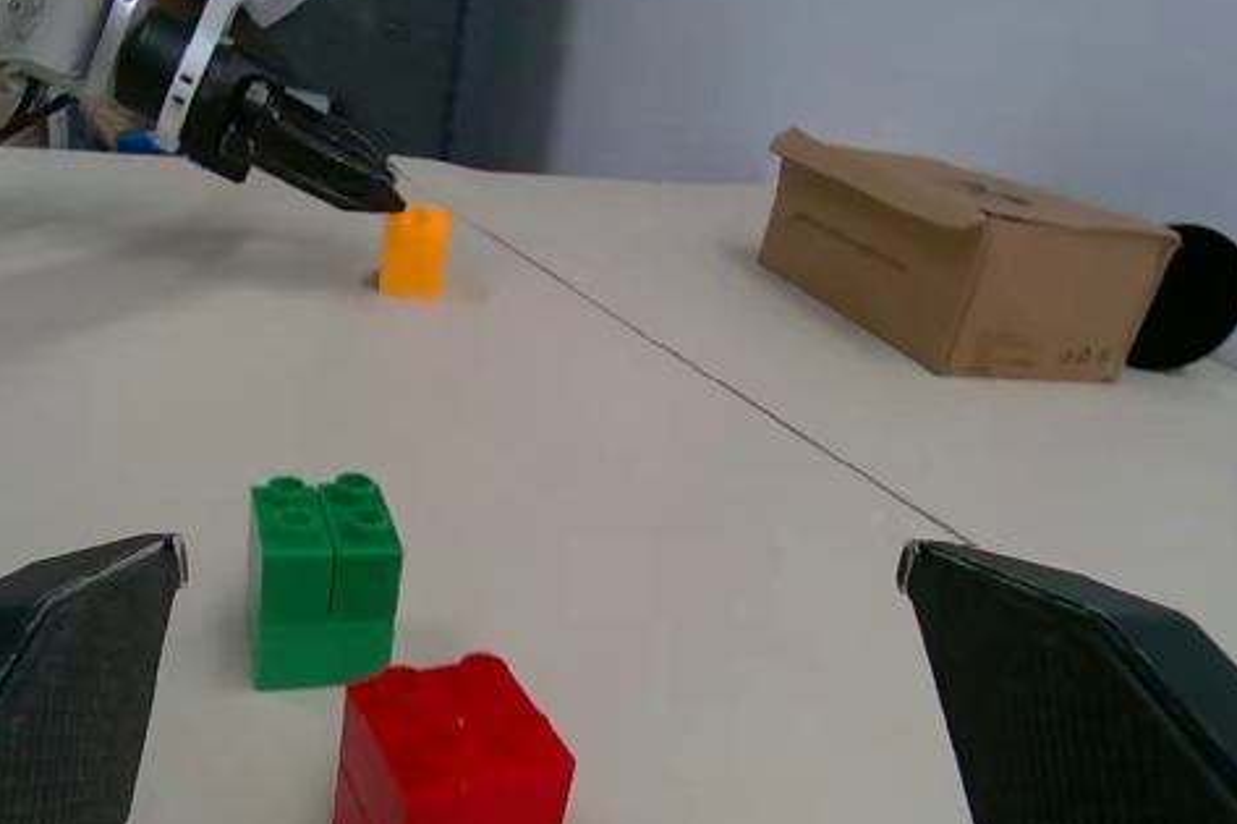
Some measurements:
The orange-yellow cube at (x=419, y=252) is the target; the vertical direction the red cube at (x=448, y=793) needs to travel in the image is up.
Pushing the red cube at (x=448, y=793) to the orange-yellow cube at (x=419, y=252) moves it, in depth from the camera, farther
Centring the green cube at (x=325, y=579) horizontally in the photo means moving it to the right.
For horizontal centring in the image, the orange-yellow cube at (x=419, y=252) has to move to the right.
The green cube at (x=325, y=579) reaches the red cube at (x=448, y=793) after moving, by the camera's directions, 2.9 cm to the right, 2.9 cm down and 6.1 cm back.
